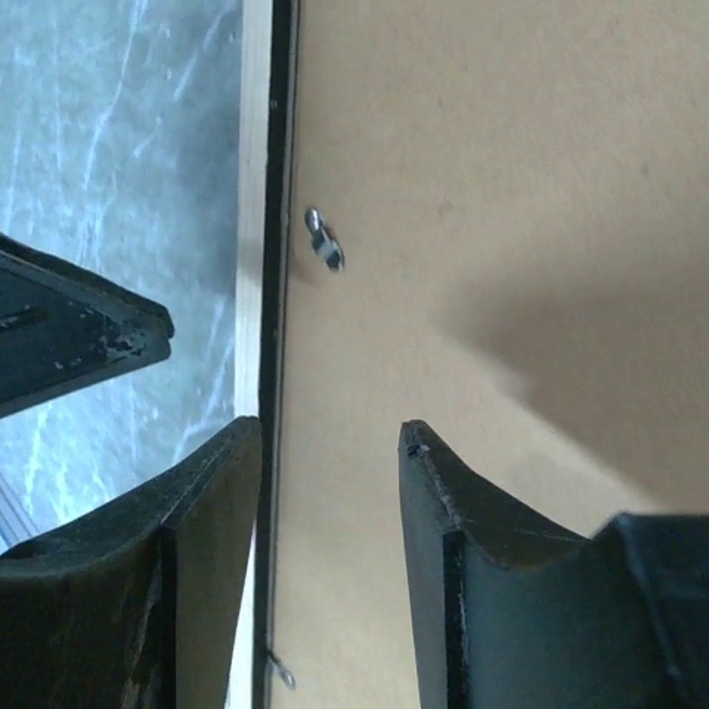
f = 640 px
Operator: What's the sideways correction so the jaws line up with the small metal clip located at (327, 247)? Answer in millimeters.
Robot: left by 3 mm
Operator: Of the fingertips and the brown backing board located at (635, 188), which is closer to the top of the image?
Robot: the brown backing board located at (635, 188)
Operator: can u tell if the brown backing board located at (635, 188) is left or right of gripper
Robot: right
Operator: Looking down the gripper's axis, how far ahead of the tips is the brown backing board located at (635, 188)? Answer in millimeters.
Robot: 29 mm
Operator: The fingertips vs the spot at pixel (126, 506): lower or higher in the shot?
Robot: higher
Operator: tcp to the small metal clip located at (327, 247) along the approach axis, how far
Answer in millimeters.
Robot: 72 mm
